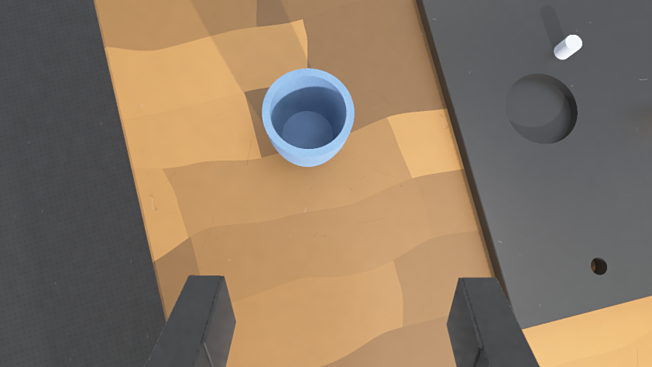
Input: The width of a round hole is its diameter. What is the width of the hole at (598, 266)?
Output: around 1.0 cm
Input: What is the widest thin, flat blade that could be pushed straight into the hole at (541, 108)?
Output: around 4.5 cm
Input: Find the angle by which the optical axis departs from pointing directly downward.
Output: around 10°
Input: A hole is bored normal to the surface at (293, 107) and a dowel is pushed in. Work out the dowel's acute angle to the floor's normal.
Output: around 81°
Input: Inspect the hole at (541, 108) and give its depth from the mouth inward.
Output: around 0.6 cm
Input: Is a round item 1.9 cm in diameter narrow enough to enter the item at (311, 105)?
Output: yes
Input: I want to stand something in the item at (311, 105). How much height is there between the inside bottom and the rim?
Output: around 4.2 cm
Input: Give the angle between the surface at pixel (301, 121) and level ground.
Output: around 0°
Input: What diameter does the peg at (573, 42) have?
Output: around 1.0 cm
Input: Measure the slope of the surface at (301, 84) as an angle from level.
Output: around 88°
